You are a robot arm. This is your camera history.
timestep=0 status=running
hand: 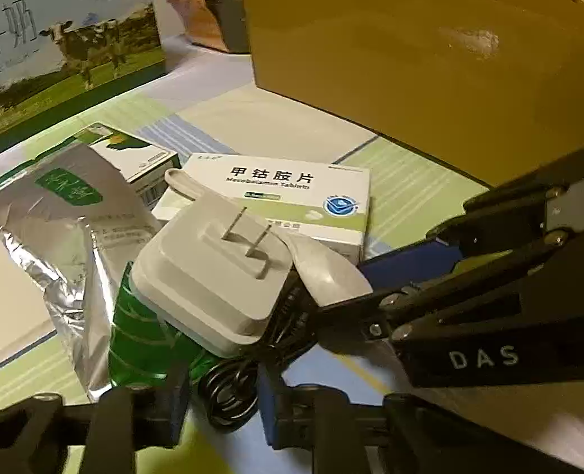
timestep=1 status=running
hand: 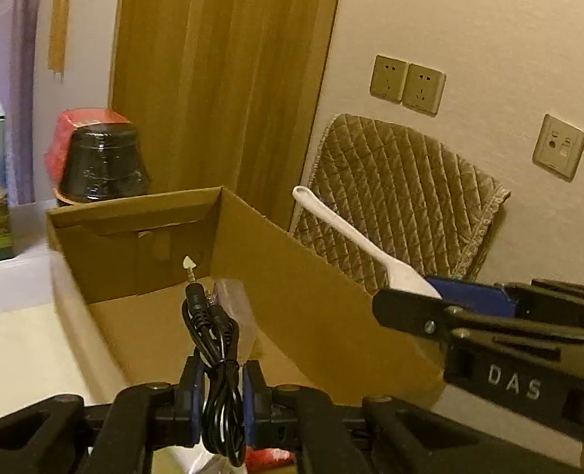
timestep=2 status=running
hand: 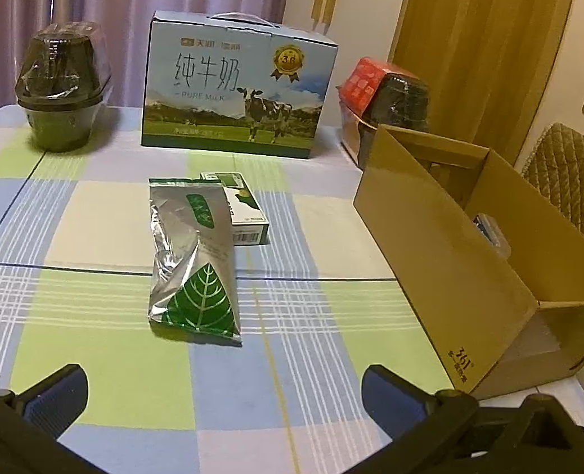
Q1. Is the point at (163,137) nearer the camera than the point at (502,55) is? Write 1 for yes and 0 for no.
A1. 1

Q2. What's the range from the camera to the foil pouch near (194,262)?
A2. 36 centimeters

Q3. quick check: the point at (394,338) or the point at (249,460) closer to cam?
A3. The point at (249,460)

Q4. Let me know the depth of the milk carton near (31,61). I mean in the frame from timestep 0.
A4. 35 centimeters

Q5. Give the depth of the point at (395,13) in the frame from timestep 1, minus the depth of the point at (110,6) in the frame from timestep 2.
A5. -43 centimeters

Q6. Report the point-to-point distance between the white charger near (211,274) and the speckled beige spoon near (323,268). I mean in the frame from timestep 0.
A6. 5 centimeters

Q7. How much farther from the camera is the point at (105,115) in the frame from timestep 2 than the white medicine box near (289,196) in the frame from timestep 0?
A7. 43 centimeters

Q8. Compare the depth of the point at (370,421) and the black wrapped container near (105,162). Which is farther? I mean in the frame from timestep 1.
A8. The black wrapped container near (105,162)

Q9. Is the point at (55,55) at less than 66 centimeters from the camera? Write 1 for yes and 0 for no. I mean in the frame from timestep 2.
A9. 1

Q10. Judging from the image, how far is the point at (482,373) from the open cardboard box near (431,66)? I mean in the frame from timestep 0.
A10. 22 centimeters

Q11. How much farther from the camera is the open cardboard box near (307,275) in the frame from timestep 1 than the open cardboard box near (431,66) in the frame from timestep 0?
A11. 14 centimeters

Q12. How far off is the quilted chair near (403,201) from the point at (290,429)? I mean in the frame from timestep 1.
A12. 73 centimeters

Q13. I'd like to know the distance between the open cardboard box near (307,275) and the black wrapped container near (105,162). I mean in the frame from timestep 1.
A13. 28 centimeters

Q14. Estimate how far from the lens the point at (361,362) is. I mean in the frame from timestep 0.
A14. 18 centimeters

